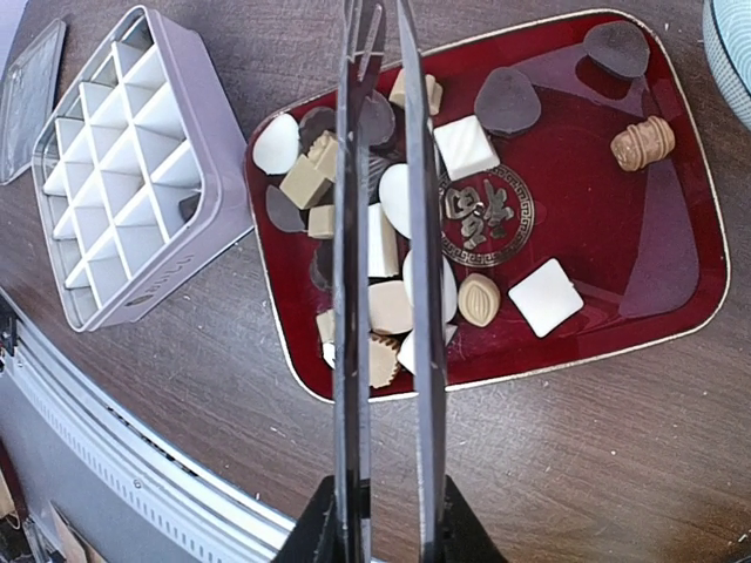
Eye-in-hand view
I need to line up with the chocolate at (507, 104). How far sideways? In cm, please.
Right: 5.8 cm.

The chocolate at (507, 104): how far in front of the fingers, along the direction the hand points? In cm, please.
12.8 cm.

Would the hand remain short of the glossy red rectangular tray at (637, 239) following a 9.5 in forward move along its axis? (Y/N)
N.

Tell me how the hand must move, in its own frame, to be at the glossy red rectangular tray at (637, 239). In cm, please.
Right: 12.7 cm, up: 3.6 cm and forward: 10.3 cm.

